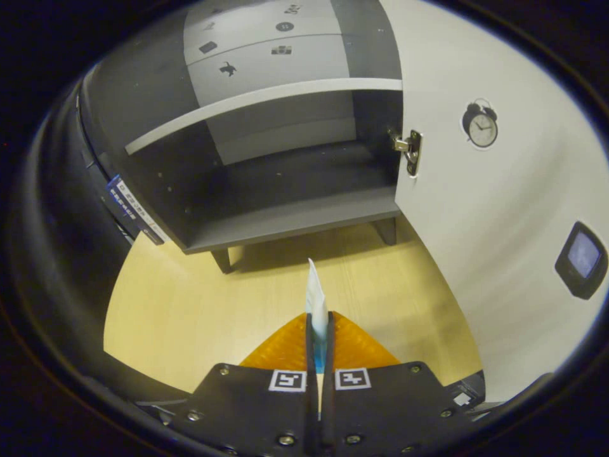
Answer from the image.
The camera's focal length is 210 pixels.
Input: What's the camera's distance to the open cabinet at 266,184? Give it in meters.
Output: 0.369 meters
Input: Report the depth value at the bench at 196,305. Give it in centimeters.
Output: 33.2 centimeters
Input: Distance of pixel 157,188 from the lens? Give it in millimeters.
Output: 225 millimeters
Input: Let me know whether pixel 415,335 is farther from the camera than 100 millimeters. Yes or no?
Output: yes
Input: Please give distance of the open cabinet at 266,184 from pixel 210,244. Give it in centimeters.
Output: 16.1 centimeters
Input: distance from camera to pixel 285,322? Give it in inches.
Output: 11.3 inches
